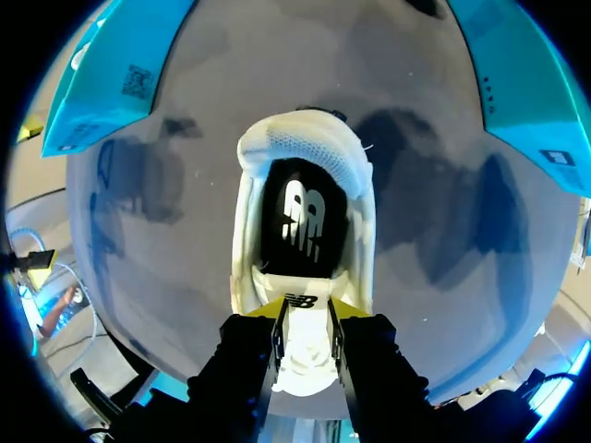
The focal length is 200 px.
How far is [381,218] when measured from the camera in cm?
17.3

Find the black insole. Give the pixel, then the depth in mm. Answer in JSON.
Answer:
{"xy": [304, 222], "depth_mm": 138}

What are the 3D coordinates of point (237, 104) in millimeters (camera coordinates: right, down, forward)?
(-69, -119, 153)

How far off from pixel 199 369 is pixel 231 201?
38.3cm

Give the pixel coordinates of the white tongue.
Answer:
(304, 354)

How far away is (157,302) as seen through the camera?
238 mm

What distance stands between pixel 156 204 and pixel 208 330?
0.645 ft

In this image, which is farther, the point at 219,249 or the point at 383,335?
the point at 219,249

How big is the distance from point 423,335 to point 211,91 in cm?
40.2

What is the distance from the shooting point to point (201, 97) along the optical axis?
15.2 cm

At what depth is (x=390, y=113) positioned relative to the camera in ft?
0.475

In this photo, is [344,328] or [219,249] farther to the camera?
[219,249]

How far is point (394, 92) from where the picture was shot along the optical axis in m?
0.138

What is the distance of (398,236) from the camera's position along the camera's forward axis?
0.176 meters

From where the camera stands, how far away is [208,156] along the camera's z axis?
6.67 inches

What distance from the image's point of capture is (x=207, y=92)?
0.150 m

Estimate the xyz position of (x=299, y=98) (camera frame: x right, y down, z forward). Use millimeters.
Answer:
(-8, -117, 149)

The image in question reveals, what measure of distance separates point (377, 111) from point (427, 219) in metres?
0.114

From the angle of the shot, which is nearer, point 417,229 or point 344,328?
point 344,328
